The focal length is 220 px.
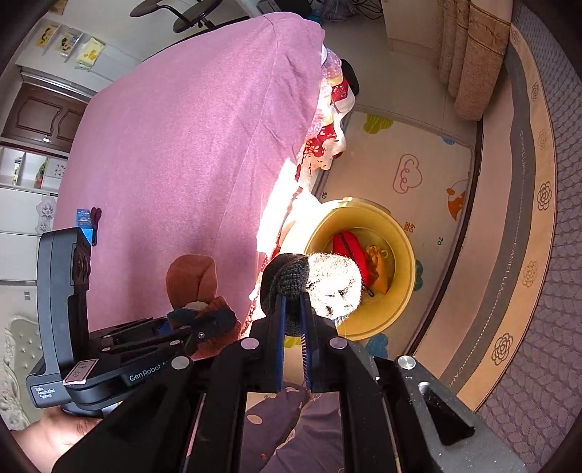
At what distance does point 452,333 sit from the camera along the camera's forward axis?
1.117 ft

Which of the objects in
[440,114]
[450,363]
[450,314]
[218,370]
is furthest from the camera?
[440,114]

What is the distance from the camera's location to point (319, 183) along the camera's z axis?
2.410 ft

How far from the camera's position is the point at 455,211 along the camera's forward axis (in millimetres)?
552

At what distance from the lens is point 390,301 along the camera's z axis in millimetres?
476

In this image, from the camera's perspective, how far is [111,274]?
363 mm

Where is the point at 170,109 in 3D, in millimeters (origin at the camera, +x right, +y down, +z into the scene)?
(-202, -227, 287)

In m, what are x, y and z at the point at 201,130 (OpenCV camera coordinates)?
(-0.122, -0.158, 0.265)

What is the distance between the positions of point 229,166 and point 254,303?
30.5cm

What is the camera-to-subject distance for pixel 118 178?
0.371 meters

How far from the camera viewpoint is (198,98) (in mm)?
263

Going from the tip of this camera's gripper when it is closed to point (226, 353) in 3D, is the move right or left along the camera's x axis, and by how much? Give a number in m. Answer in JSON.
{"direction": "left", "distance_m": 0.024}

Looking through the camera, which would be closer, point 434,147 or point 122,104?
point 122,104

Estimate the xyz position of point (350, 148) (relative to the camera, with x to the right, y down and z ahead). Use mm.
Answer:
(208, -326, 696)

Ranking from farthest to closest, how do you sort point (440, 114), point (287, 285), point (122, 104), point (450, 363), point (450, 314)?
point (440, 114) > point (122, 104) > point (450, 314) > point (450, 363) > point (287, 285)

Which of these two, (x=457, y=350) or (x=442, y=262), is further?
(x=442, y=262)

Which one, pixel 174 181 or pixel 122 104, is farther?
pixel 122 104

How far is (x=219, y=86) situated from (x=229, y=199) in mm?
178

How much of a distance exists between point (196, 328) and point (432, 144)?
31.63 inches

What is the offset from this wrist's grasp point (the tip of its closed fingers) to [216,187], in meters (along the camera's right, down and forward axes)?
(-0.103, -0.116, 0.163)

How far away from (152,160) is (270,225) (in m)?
0.251

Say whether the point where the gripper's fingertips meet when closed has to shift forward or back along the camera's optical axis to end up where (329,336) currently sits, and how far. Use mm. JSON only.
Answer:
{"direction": "back", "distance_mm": 45}

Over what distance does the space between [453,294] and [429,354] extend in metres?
0.160

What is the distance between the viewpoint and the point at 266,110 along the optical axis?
0.985ft

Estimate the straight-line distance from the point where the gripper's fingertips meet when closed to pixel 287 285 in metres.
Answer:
0.014

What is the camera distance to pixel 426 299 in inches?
22.74

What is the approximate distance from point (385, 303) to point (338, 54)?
104.5cm
